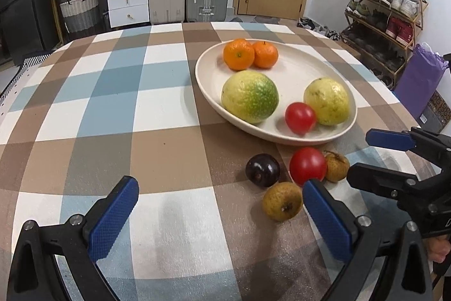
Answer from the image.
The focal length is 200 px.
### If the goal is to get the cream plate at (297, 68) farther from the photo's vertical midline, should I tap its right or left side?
left

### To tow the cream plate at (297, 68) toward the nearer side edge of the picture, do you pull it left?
no

